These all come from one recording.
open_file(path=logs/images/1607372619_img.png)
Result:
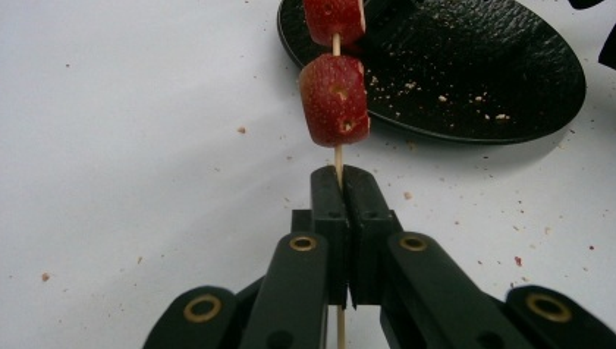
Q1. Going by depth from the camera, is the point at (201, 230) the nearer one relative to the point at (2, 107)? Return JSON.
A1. {"value": true}

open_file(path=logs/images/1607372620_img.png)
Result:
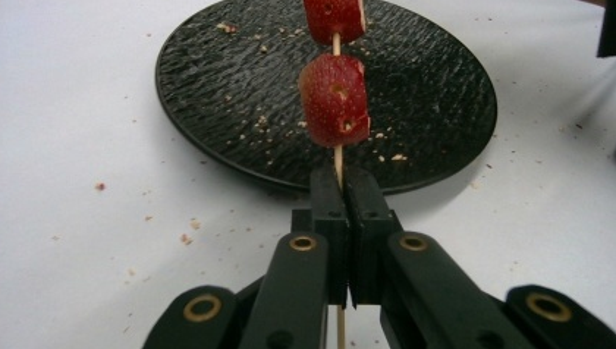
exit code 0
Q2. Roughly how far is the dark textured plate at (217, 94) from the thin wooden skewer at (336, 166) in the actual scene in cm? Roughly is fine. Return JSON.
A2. {"value_cm": 11}

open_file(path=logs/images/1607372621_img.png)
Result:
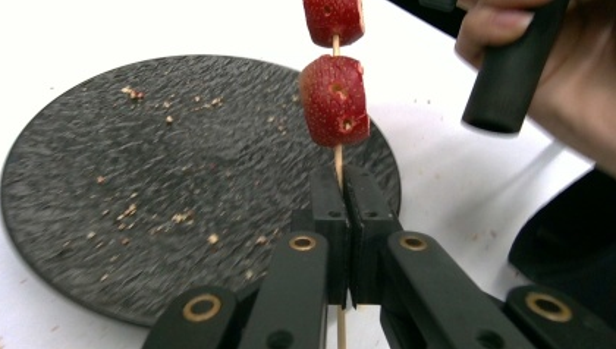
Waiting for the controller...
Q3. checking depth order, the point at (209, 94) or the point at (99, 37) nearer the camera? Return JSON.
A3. {"value": "point at (209, 94)"}

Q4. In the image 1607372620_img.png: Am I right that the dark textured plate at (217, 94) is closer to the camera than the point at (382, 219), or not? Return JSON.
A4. {"value": false}

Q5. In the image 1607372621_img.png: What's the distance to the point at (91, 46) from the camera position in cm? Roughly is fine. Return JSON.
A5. {"value_cm": 27}

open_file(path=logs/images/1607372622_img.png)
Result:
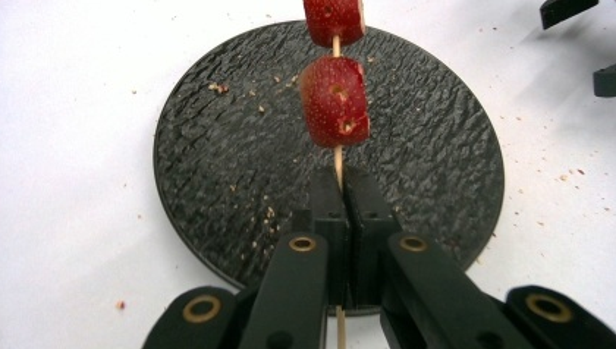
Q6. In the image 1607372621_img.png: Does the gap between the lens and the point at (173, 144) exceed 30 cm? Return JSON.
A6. {"value": false}

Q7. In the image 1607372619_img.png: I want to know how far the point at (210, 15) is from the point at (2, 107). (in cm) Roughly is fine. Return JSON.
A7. {"value_cm": 15}

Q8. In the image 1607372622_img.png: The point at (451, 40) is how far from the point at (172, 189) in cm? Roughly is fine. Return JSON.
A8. {"value_cm": 26}

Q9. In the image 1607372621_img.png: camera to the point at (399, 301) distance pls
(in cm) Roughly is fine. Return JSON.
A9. {"value_cm": 7}

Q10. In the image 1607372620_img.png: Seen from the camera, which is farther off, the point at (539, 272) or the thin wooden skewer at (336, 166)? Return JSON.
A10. {"value": "point at (539, 272)"}

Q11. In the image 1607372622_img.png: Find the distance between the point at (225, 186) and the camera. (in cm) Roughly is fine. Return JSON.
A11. {"value_cm": 18}

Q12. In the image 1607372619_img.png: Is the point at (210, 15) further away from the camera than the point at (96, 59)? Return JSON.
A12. {"value": true}

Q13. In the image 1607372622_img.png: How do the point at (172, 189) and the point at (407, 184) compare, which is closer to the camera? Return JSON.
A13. {"value": "point at (172, 189)"}

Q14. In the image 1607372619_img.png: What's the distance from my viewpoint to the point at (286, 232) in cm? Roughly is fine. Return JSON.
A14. {"value_cm": 15}

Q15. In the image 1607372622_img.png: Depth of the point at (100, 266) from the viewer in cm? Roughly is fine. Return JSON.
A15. {"value_cm": 17}

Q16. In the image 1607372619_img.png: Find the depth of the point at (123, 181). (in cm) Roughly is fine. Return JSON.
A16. {"value_cm": 15}

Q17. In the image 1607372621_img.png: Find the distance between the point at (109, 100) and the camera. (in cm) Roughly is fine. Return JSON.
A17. {"value_cm": 20}

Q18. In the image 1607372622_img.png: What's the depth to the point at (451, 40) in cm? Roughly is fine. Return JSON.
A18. {"value_cm": 28}

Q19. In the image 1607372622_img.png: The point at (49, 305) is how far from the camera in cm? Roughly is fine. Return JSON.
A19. {"value_cm": 16}

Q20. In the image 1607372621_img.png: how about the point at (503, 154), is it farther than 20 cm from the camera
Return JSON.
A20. {"value": true}

